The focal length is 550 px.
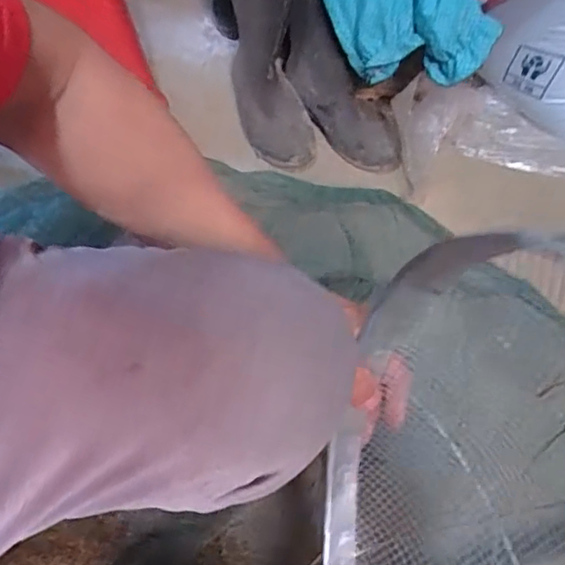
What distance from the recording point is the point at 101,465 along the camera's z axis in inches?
10.05

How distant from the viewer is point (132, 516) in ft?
2.088

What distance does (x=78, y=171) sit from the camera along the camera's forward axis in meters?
0.342

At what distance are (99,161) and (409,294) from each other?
210 mm

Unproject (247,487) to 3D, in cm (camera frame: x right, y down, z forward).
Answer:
(-1.9, 10.9, 29.0)

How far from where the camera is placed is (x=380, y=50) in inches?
28.15

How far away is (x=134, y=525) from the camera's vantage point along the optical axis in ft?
2.083

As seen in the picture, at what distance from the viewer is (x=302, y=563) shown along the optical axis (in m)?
0.623

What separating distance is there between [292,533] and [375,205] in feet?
1.498

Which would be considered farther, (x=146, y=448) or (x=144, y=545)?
(x=144, y=545)

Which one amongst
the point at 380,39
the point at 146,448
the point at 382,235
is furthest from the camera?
the point at 382,235

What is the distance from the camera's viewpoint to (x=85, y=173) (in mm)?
344

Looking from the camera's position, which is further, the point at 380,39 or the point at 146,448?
the point at 380,39

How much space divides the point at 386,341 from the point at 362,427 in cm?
8.3

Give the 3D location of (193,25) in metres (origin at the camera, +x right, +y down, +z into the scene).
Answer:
(-0.163, -0.471, 0.997)

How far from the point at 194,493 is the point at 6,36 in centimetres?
24.5

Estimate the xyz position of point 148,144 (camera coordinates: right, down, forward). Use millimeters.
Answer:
(-84, -87, 341)

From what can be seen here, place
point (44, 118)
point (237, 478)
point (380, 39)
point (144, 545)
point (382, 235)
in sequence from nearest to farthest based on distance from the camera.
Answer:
point (237, 478) → point (44, 118) → point (144, 545) → point (380, 39) → point (382, 235)

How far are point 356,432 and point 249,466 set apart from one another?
185mm

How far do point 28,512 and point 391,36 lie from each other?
2.203 ft

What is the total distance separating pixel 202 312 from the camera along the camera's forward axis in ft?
0.804

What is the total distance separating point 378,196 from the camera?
2.621 feet

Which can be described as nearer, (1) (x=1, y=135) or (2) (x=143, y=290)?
(2) (x=143, y=290)
